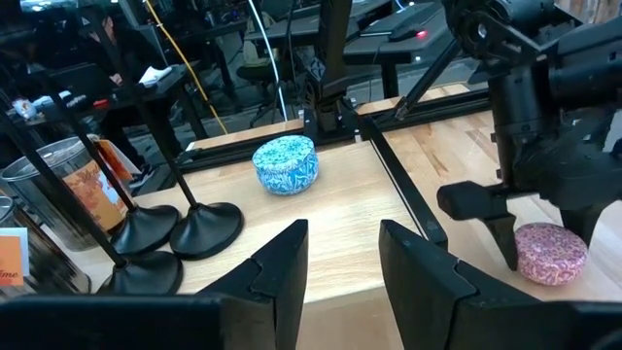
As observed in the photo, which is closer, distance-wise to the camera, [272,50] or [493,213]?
[493,213]

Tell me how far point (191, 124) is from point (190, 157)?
1719 mm

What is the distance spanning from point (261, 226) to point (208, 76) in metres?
3.356

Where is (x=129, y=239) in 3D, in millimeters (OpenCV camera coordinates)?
(-168, 55, 285)

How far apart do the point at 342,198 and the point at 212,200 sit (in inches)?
5.70

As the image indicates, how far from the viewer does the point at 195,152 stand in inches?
31.16

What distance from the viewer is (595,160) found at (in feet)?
0.855

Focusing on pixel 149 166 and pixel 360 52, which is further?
pixel 149 166

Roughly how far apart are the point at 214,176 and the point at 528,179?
0.578 m

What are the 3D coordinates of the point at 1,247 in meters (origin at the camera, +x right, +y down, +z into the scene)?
(-0.185, 0.041, 0.185)

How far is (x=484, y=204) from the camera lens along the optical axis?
322mm

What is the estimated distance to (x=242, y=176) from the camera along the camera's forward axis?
37.2 cm

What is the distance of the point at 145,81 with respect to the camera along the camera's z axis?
84.97 inches

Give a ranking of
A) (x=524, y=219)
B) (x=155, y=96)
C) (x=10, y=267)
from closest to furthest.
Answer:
(x=10, y=267), (x=524, y=219), (x=155, y=96)

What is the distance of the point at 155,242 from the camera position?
285 millimetres

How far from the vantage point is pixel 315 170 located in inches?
12.51

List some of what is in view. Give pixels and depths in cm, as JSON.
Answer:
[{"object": "metal tin", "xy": [38, 194], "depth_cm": 27.6}]

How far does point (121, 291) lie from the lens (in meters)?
0.230
